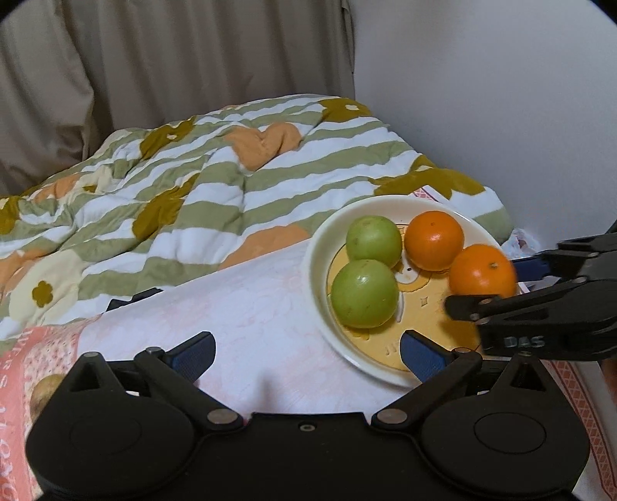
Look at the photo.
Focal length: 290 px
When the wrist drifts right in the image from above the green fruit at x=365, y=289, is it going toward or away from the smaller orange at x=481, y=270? toward
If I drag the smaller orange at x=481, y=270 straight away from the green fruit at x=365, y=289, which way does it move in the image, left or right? right
